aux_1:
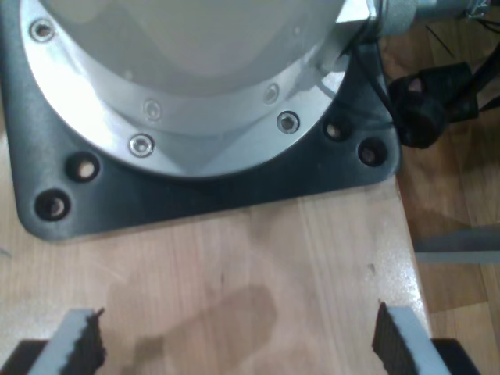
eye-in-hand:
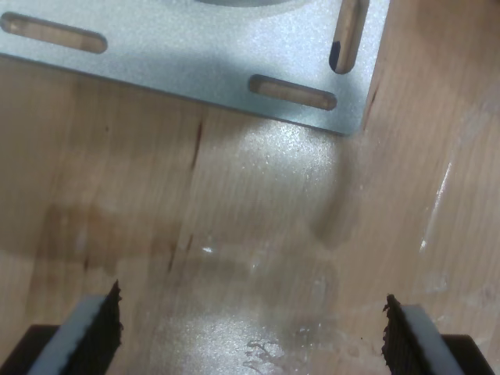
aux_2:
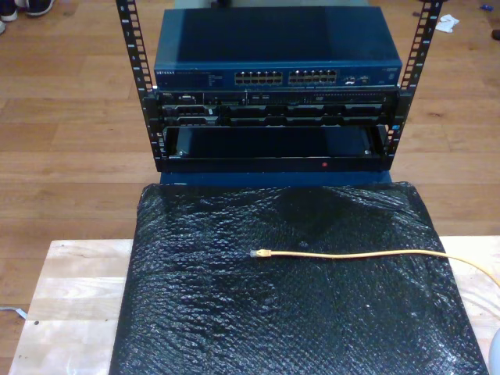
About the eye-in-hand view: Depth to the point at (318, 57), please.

0.169 m

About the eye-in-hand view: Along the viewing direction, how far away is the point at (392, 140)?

0.183 m

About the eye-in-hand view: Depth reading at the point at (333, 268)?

0.187 m

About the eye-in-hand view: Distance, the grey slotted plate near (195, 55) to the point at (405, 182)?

0.093 m

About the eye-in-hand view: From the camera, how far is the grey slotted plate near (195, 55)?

0.163 m

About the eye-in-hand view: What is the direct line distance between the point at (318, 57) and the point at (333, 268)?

0.080 m

